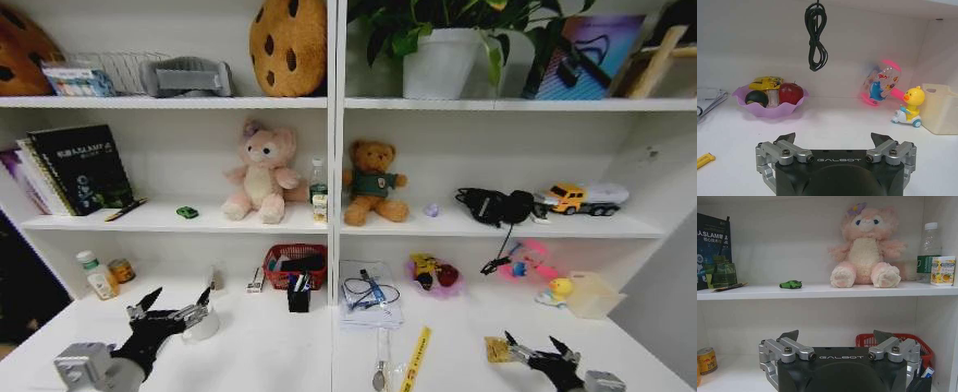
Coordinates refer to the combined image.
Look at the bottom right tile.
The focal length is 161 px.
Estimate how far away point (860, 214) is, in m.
0.520
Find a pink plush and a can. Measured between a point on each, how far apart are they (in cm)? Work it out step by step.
Pink plush: at (866, 246), depth ≈ 50.8 cm
Can: at (706, 360), depth ≈ 63.0 cm
Gap across the image ≈ 73.0 cm
Depth gap = 63.0 - 50.8 = 12.2 cm
Distance = √(gap across the image² + depth gap²) = √(73.0² + 12.2²) = 74.0 cm
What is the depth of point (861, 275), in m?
0.509
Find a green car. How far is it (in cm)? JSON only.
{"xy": [791, 284], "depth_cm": 48.7}
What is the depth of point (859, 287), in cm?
46.7
